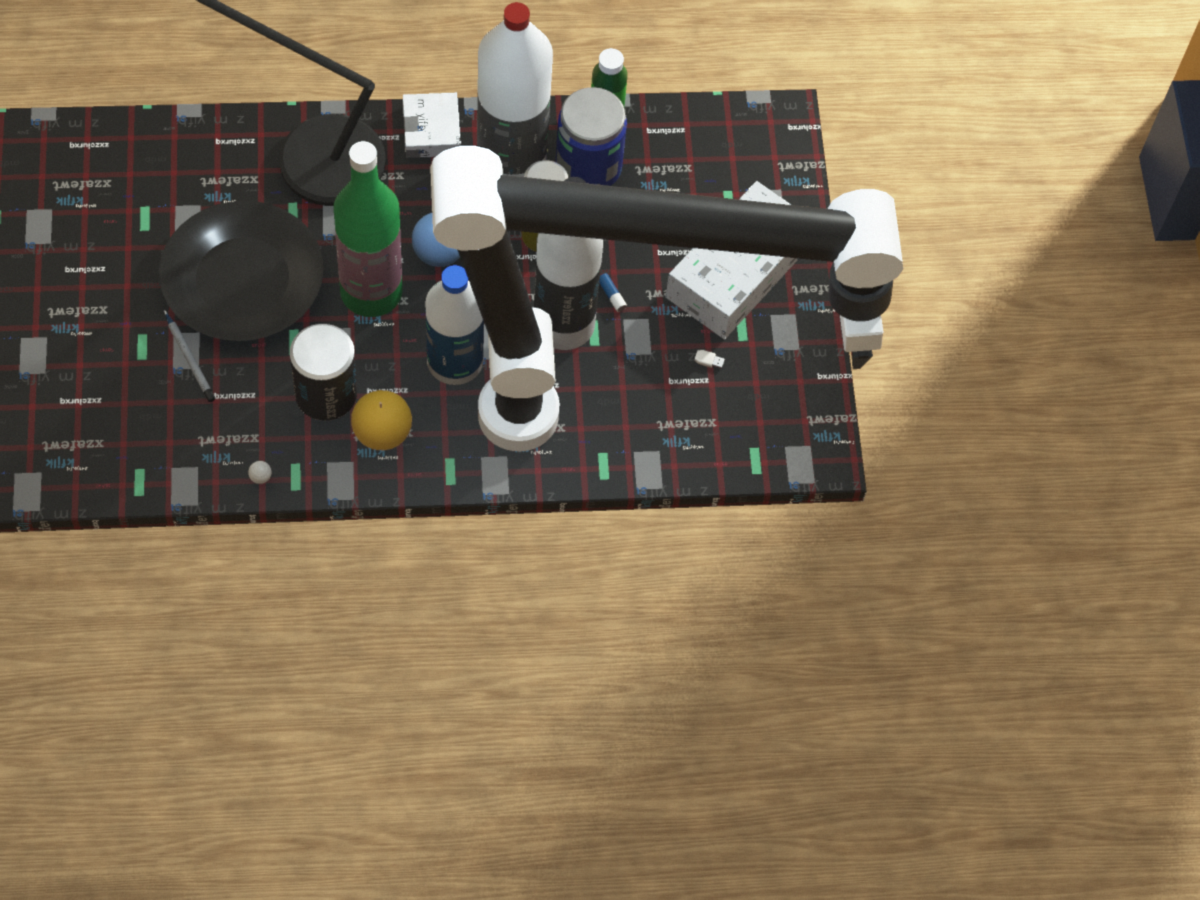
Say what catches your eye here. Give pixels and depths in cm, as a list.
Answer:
- pen (190, 359): 297.9 cm
- ball (259, 472): 289.9 cm

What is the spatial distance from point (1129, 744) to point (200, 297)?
1597mm

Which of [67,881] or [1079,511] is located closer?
[67,881]

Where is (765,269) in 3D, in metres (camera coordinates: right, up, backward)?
(0.201, 0.219, -3.021)

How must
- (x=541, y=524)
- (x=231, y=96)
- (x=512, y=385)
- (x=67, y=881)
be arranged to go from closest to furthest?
(x=512, y=385), (x=67, y=881), (x=541, y=524), (x=231, y=96)

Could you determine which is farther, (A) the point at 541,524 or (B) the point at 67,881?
(A) the point at 541,524

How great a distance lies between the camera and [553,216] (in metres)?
2.543

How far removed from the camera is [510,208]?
252.8cm

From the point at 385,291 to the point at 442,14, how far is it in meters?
1.418

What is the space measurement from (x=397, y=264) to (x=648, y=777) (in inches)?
41.52

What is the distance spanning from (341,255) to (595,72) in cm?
42.4

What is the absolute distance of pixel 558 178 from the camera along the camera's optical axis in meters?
2.974

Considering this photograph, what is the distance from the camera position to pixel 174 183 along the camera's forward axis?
3101 millimetres

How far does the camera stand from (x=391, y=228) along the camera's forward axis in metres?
2.875

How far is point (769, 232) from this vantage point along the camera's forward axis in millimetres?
2612

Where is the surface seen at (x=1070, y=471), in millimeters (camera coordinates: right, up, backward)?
(746, -34, -3948)

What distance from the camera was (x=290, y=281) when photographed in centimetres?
304.0

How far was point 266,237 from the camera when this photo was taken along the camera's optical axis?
10.057ft
